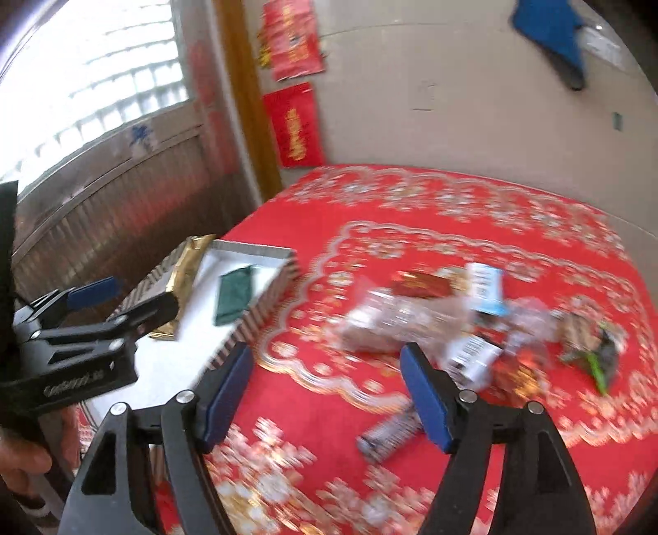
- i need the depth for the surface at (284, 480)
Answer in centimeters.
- 15.0cm
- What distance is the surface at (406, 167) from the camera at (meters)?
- 0.579m
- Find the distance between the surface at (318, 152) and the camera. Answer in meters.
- 0.660m
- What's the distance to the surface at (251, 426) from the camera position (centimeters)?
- 18.8cm
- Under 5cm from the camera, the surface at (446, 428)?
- No
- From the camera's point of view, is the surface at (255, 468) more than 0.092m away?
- Yes
